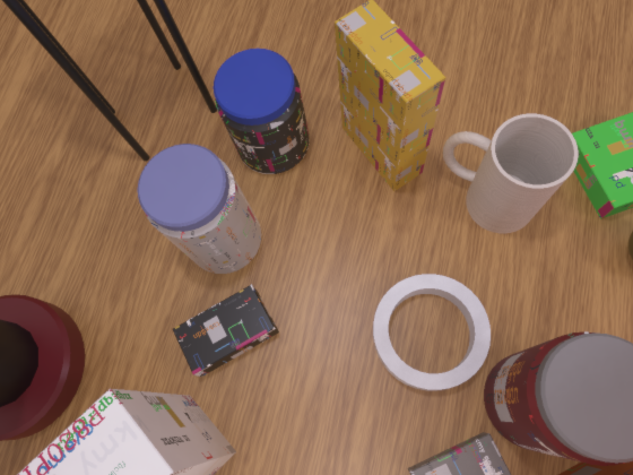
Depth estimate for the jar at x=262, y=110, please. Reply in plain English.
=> Approximately 44.6 centimeters.
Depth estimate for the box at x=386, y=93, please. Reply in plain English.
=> Approximately 40.1 centimeters.
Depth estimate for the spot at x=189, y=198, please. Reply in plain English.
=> Approximately 39.6 centimeters.
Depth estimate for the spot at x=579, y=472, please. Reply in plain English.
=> Approximately 41.6 centimeters.
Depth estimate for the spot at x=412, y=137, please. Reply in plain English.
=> Approximately 44.0 centimeters.
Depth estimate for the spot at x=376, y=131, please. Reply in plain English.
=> Approximately 47.1 centimeters.
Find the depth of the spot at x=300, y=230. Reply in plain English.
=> I'd say 52.8 centimeters.
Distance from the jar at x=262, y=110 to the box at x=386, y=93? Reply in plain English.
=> About 10.9 centimeters, straight-line.
